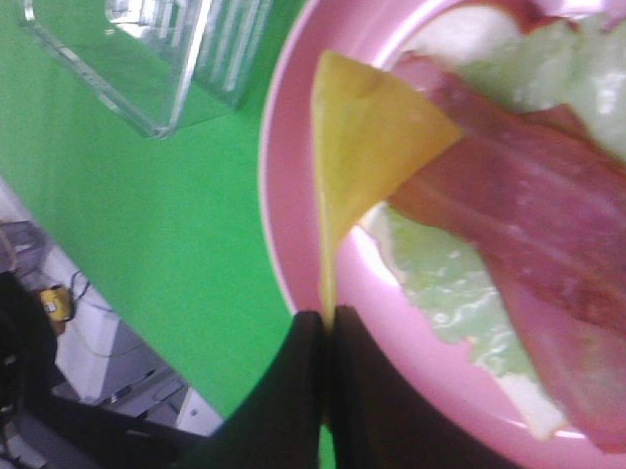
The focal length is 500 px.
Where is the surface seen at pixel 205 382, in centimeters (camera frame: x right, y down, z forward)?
(-7.2, 9.9, 34.4)

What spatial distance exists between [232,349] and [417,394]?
0.247 m

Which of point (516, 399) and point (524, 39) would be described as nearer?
point (524, 39)

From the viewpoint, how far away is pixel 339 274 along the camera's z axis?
226 millimetres

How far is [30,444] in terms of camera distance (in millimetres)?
480

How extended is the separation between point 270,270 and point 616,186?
17.6 cm

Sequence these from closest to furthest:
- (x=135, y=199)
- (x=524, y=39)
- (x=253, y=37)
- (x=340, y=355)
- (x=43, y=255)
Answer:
(x=340, y=355), (x=524, y=39), (x=253, y=37), (x=135, y=199), (x=43, y=255)

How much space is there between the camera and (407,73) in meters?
0.166

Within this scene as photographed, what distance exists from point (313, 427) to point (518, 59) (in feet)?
0.399

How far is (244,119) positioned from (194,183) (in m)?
0.059

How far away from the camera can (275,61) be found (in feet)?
0.764

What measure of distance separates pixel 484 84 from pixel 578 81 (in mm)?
25

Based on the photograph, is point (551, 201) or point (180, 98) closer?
point (551, 201)

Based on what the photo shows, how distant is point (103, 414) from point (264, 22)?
0.407 metres

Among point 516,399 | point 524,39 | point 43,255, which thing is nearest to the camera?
point 524,39

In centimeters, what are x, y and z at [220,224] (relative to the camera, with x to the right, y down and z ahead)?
(-5.3, -0.6, 28.9)

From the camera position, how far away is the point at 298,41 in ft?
0.609

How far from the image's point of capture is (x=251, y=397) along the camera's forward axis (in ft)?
0.271

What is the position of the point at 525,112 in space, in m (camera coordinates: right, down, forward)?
(0.062, -0.036, 0.148)

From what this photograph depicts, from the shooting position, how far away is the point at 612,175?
0.138m

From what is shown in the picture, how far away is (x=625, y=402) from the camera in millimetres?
154

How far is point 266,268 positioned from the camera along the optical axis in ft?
0.905

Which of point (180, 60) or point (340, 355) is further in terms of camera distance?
point (180, 60)
